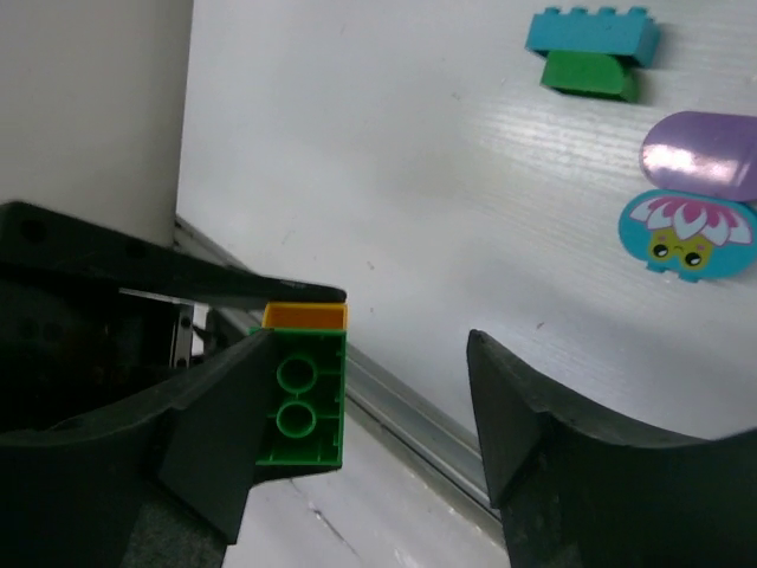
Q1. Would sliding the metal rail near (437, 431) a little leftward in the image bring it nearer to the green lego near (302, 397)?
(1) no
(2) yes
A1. 2

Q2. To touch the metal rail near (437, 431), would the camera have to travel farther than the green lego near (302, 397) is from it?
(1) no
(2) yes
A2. 2

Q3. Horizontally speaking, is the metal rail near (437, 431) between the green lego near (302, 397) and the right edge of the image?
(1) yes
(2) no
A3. 1

